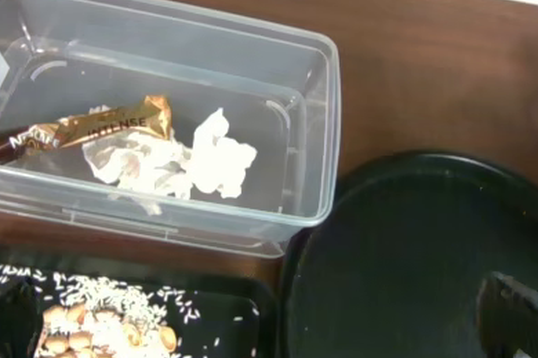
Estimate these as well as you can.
* **lateral correction for the shallow black tray at <225, 296>:** 32 mm left
* **the gold-brown wrapper at <145, 117> left/right of gripper:** left
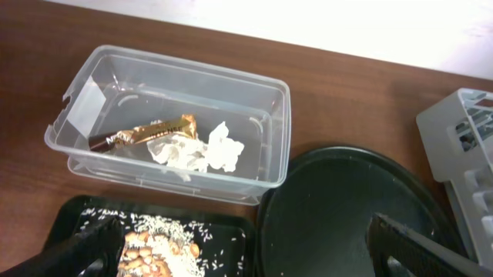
* **lateral correction for the gold-brown wrapper at <182, 126>:** 105 mm left
* **the shallow black tray at <226, 227> left/right of gripper:** left
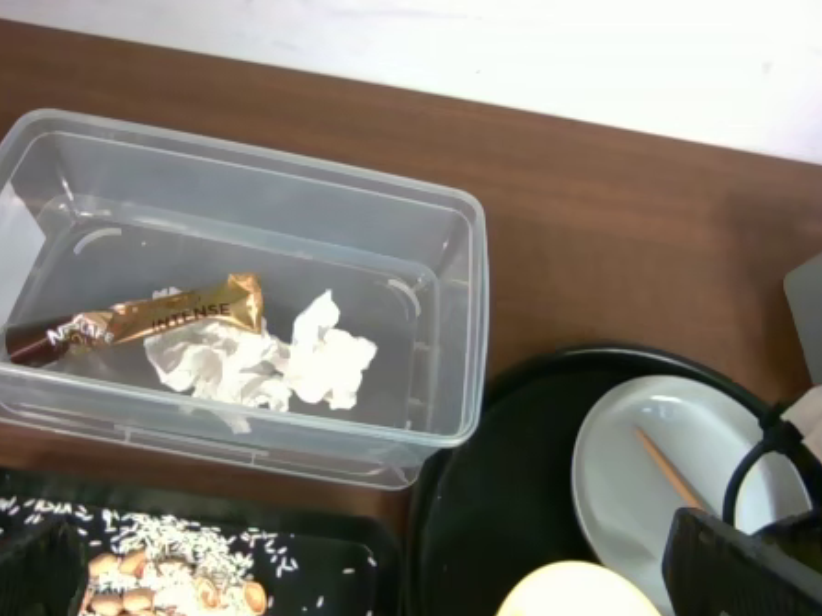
* **lateral correction for the gold-brown wrapper at <228, 302>:** 102 mm left
* **the shallow black tray at <331, 541> left/right of gripper:** left
